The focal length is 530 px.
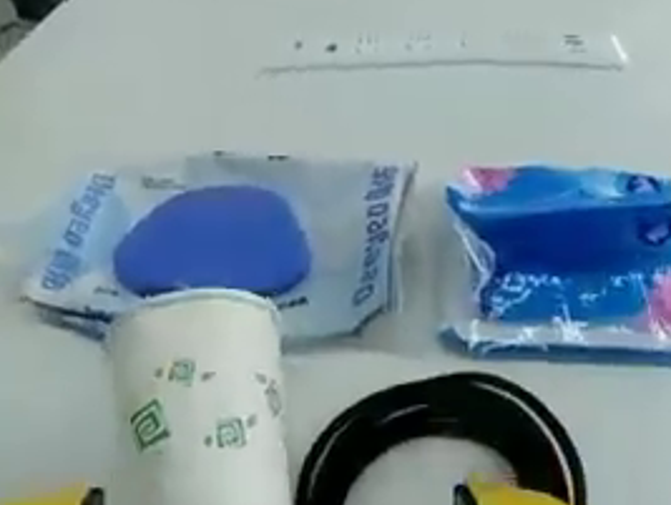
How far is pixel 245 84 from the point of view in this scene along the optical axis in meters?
0.396

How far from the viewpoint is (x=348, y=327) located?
22.3cm

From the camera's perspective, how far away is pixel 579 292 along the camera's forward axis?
0.217 meters

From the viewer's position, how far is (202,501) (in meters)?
0.146

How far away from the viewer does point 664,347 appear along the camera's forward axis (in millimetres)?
195

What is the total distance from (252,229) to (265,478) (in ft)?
0.462

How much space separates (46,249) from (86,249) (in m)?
0.025

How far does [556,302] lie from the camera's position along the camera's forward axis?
21.7cm

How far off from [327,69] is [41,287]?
0.850 ft

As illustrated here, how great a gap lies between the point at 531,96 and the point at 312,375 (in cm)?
23.6

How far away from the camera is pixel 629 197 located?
0.199 meters

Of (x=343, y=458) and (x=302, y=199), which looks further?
(x=302, y=199)

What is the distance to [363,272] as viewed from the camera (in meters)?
0.234

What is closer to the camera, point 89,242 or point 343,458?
point 343,458

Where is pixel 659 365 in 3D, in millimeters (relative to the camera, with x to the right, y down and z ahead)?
(142, 47, 196)

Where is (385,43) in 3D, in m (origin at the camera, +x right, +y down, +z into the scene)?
(0.043, -0.166, 0.401)

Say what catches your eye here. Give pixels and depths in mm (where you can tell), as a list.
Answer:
- blue soft pack (581,260): 217 mm
- blue disc (217,239): 268 mm
- white paper cup (202,398): 163 mm
- long white strip (443,51): 379 mm
- coiled black cable (428,483)

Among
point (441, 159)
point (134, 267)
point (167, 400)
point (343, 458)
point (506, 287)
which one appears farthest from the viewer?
point (441, 159)
